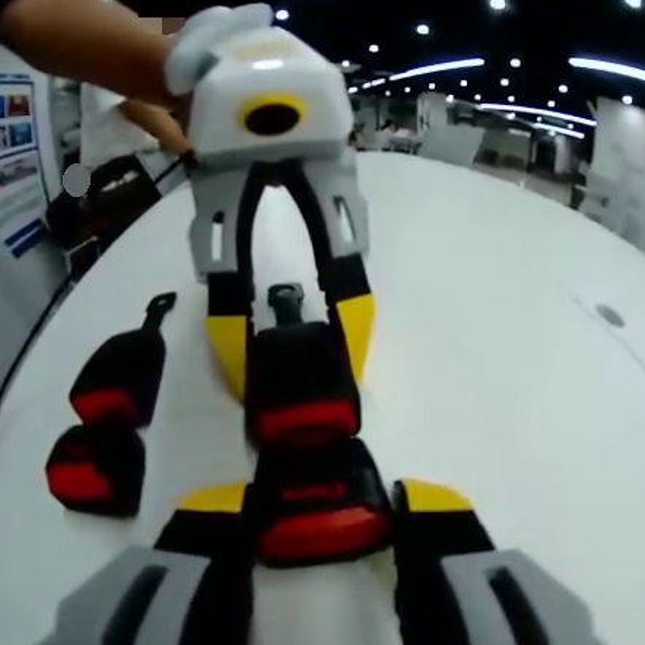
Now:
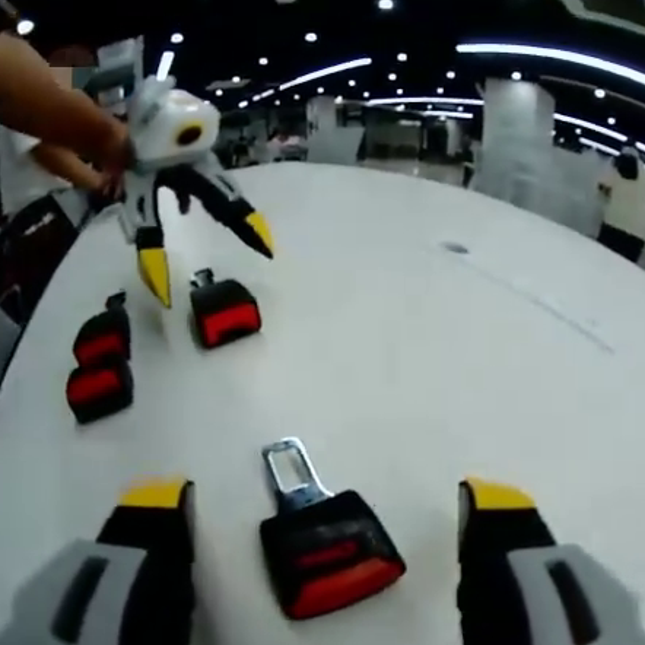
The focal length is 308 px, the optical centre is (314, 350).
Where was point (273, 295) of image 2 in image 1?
[381, 358]
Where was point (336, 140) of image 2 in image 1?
[452, 138]
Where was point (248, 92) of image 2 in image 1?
[358, 79]
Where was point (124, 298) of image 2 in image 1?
[171, 305]
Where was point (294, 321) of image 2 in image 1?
[407, 423]
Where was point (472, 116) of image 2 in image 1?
[582, 135]
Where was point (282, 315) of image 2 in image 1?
[391, 406]
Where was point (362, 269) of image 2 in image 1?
[507, 331]
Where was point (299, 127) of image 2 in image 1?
[410, 121]
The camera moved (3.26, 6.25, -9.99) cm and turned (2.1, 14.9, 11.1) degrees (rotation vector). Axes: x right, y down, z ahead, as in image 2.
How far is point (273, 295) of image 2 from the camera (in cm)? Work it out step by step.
Match in image 1: (381, 358)
Lens distortion: small
With the camera's turn undone = (381, 358) rotated by (-2.1, -14.9, -11.1) degrees = (302, 364)
Shift in y = 364 − 295 = 69 px
Pixels from centre = 364 − 350 = 14 px
Depth = (focal length × move down − pixels from centre × move ahead) ÷ shift = (308 × 6.25 − 14 × (-9.99)) ÷ 69 = (1925 − (-139.86)) ÷ 69 = 2064.86 ÷ 69 = 29.9 cm
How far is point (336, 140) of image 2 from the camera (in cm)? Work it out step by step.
Match in image 1: (452, 138)
Lens distortion: too large to triangulate
Depth ≈ 136.3 cm
